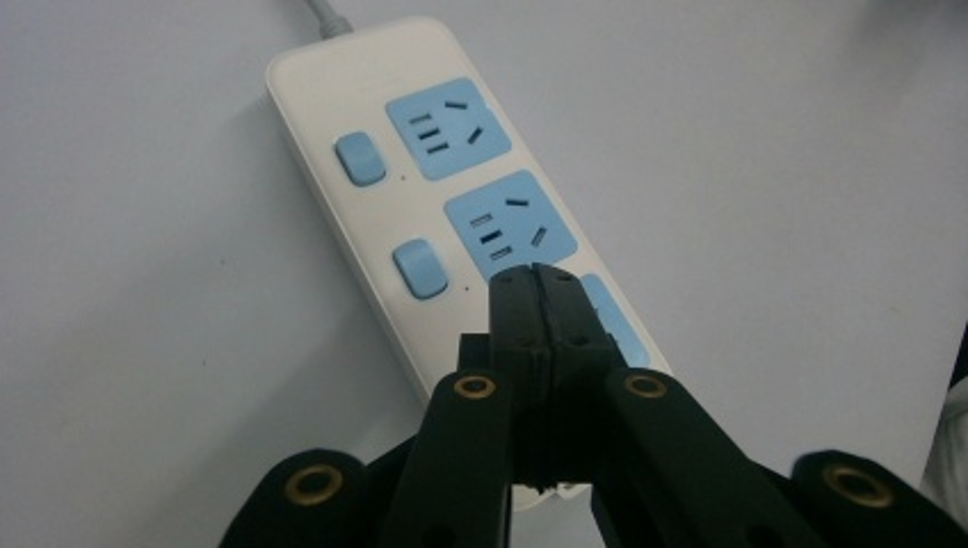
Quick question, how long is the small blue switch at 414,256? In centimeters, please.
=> 1.9 cm
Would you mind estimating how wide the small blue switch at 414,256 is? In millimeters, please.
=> 11 mm
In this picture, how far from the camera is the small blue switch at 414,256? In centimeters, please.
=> 15.4 cm
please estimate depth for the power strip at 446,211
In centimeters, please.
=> 16.1 cm
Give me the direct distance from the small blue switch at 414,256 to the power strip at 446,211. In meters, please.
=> 0.019 m
